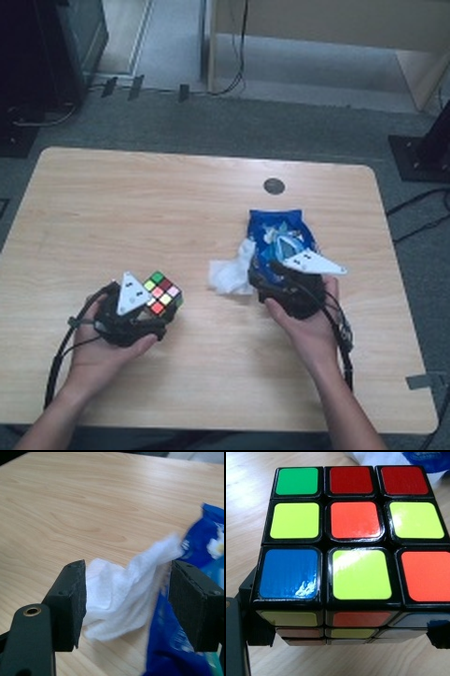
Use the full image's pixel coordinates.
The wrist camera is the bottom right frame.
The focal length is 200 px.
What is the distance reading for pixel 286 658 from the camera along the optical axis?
0.132 metres

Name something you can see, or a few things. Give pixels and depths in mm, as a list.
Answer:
- cube (358, 540): 70 mm

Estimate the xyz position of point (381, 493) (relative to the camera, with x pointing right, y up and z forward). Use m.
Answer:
(0.017, 0.028, 0.081)

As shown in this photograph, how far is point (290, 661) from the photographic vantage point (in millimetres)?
131

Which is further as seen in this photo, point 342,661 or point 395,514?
point 342,661

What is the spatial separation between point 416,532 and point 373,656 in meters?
0.095

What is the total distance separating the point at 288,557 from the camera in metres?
0.065

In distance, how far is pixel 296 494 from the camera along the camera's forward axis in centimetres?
7.9

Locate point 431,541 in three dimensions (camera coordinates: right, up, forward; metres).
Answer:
(0.032, 0.007, 0.071)

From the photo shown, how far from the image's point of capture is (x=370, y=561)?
0.217ft

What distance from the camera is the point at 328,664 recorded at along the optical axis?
0.429 feet

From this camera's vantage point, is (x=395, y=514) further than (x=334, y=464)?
No

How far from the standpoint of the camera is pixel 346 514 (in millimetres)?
75

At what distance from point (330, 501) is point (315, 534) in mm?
16

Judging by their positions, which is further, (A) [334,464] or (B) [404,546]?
(A) [334,464]

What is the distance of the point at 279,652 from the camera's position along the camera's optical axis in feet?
0.438

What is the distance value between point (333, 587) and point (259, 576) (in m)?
0.023

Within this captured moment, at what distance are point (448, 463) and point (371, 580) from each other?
22.9cm
